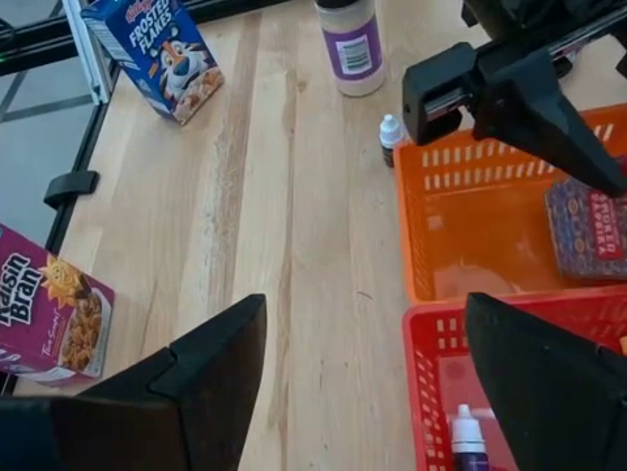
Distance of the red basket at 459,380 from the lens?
25.3 centimetres
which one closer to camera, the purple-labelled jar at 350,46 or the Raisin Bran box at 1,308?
the Raisin Bran box
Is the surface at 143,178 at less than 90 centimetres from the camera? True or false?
true
